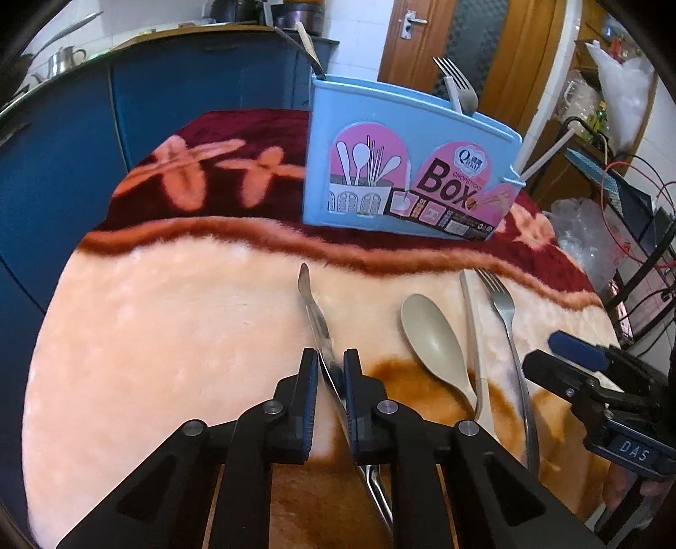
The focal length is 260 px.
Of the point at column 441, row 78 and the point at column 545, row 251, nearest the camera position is the point at column 545, row 251.
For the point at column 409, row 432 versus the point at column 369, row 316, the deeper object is the point at column 369, row 316.
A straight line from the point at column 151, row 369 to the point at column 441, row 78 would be 1491 millimetres long.
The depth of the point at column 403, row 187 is 166 millimetres.
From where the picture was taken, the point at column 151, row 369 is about 108 millimetres away.
